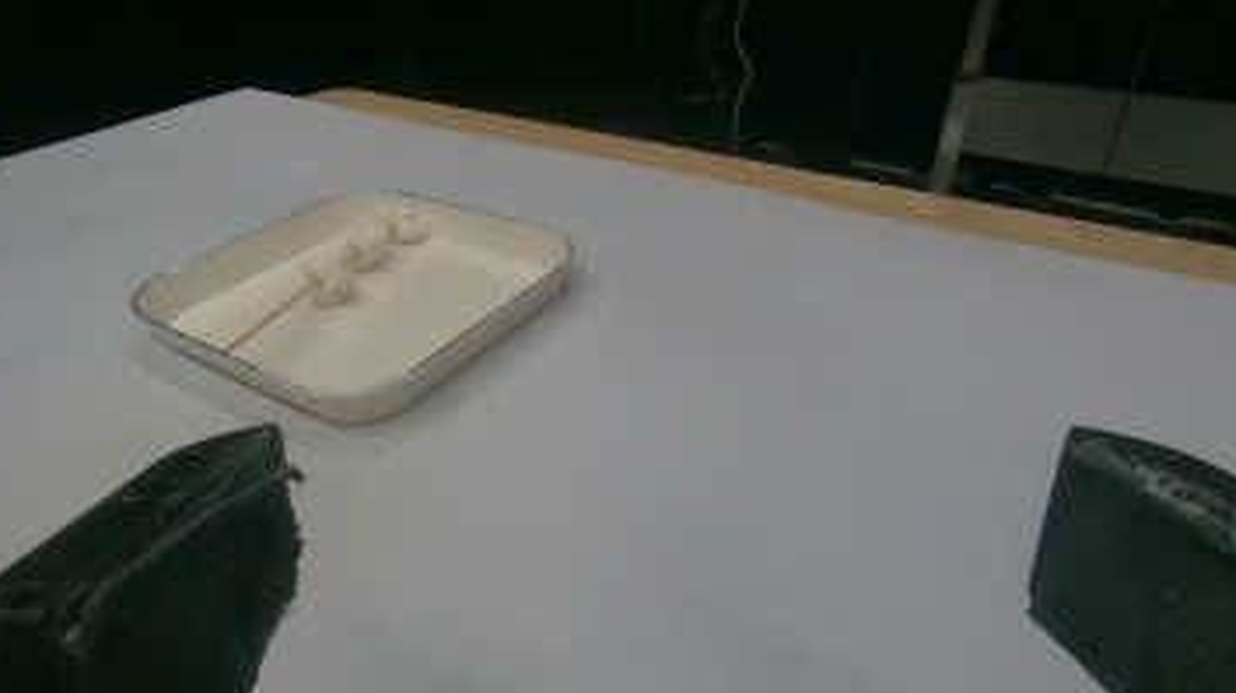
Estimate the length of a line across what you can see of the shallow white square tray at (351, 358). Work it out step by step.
Physical size ≈ 15.6 cm
Edges: (218, 369), (538, 228)
Apparent size = √((538 - 218)² + (369 - 228)²) = 350 px
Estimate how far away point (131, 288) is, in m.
0.362
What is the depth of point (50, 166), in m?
0.511
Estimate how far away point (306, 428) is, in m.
0.271
